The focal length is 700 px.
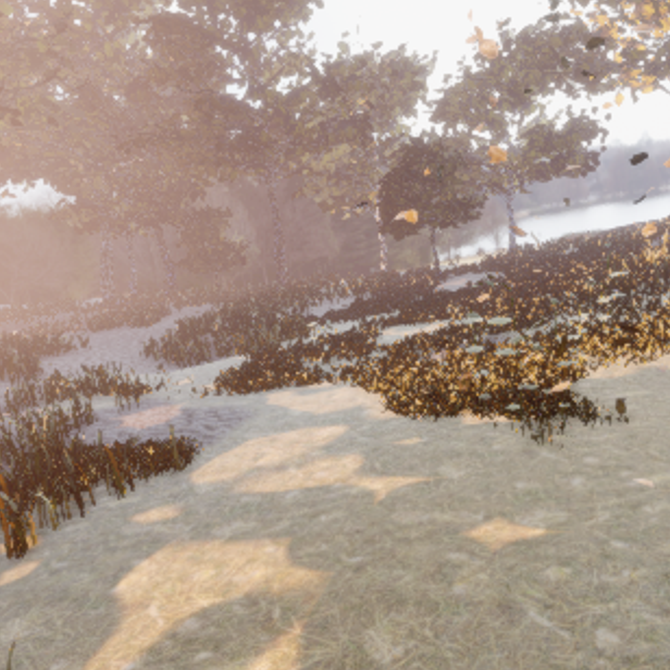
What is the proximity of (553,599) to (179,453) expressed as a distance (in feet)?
33.2

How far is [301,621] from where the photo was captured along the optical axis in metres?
8.31

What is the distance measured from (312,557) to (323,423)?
279 inches

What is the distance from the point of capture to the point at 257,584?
9447 mm

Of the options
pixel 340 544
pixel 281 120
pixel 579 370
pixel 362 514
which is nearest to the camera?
pixel 340 544

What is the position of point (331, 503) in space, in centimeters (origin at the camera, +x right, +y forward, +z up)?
(-3, 1179, -292)

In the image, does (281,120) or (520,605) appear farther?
(281,120)

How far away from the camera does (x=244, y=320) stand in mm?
39676

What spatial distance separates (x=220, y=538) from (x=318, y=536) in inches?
67.6

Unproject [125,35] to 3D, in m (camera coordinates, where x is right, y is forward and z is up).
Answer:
(-19.95, 70.81, 28.53)

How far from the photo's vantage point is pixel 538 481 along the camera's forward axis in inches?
437

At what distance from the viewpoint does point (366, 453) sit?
1406cm

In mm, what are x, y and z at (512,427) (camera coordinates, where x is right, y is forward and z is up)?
(3575, 13615, -1885)

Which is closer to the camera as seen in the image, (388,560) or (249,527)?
(388,560)

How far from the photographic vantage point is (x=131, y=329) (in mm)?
50033

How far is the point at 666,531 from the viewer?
8.88 metres

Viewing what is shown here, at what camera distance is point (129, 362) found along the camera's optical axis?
37.1 meters

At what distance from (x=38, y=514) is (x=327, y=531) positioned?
6636 mm

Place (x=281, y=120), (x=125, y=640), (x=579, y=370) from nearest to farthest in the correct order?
(x=125, y=640) → (x=579, y=370) → (x=281, y=120)

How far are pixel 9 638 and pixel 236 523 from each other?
3.77m

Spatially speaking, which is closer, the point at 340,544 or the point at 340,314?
the point at 340,544

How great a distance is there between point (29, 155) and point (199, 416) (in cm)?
5983

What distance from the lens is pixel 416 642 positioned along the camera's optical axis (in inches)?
295
